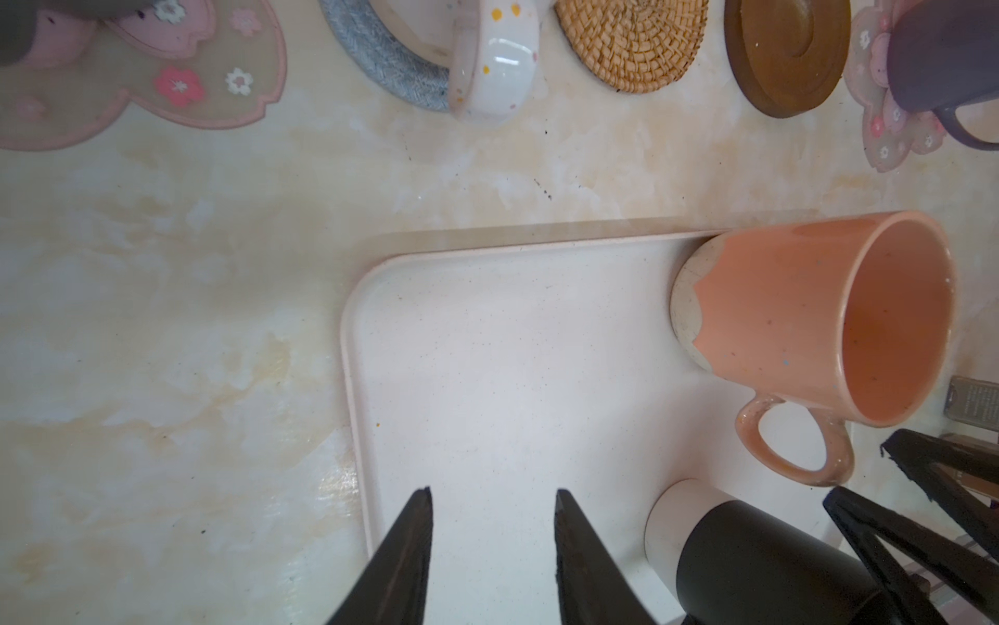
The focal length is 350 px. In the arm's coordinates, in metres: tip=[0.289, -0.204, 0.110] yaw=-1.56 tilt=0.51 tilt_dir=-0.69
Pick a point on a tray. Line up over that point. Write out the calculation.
Tray: pixel (525, 383)
Where the gripper would land: (433, 394)
Offset right in the image ≈ 0.052 m
Offset up in the image ≈ 0.000 m
Image right, in the arm's axes = (cos(yaw), sin(yaw)) = (cos(-1.56), sin(-1.56)) = (0.011, -1.000)
Image up, in the arm's axes = (-sin(yaw), cos(yaw)) = (1.000, 0.011)
Move = offset right × image right + offset up × image up = 0.052 × (0.011, -1.000) + 0.000 × (1.000, 0.011) = (0.001, -0.052) m
New position = tip + move = (0.289, -0.204) + (0.001, -0.052) = (0.290, -0.256) m
Length of the move = √(0.001² + (-0.052)²) = 0.052 m
Lined up before the move (within 0.02 m)? 0.052 ≥ 0.02, so no
